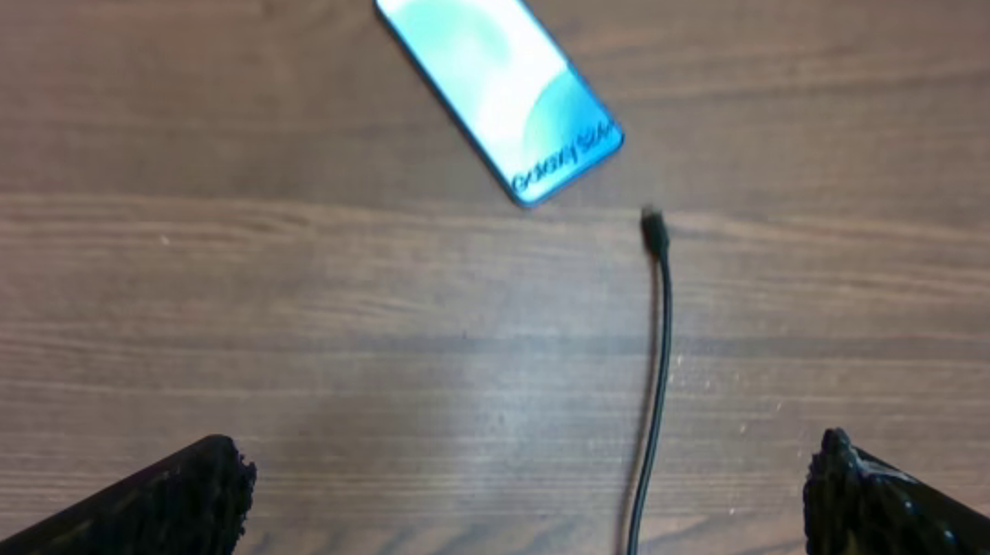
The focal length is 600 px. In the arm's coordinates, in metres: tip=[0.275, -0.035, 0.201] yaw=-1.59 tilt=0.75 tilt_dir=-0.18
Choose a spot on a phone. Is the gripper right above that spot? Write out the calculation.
Phone: pixel (543, 129)
Spot straight below the gripper: (469, 444)
Error right in the picture: about 0.035 m
Error up in the picture: about 0.170 m
Picture right, in the arm's axes = (cos(yaw), sin(yaw)) = (cos(-1.59), sin(-1.59)) = (-0.019, -1.000)
Picture up, in the arm's axes = (-sin(yaw), cos(yaw)) = (1.000, -0.019)
Move = error right * picture right + error up * picture up = 0.035 * (-0.019, -1.000) + 0.170 * (1.000, -0.019) = (0.169, -0.038) m
Goal = tip + move = (0.275, -0.035) + (0.169, -0.038) = (0.444, -0.073) m
Length of the move = sqrt(0.169^2 + (-0.038)^2) = 0.173 m
Lined up (within 0.02 m)? 0.173 >= 0.02, so no
